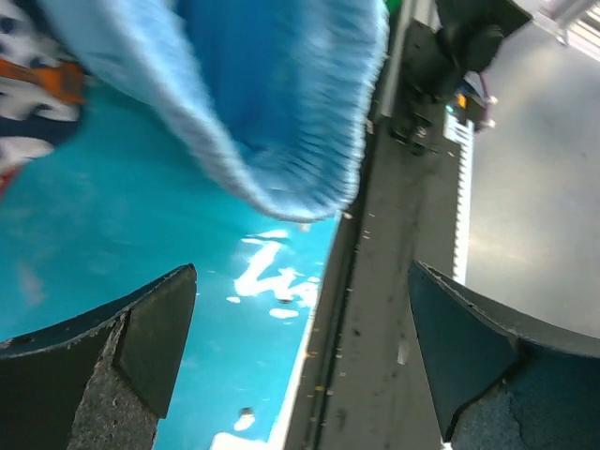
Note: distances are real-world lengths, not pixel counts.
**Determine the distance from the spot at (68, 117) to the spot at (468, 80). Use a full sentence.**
Between the spot at (68, 117) and the spot at (468, 80), the distance is 0.477 m.

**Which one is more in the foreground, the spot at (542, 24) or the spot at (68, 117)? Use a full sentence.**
Weighing the spot at (542, 24) against the spot at (68, 117) for camera distance, the nearer is the spot at (68, 117).

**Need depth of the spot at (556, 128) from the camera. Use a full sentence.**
The spot at (556, 128) is at a depth of 0.541 m.

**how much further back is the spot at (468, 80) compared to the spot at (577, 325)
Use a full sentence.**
The distance from the camera to the spot at (468, 80) exceeds that to the spot at (577, 325) by 0.075 m.

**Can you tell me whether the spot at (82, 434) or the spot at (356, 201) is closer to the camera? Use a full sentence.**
Of the two, the spot at (82, 434) and the spot at (356, 201), the one nearest the camera is the spot at (82, 434).

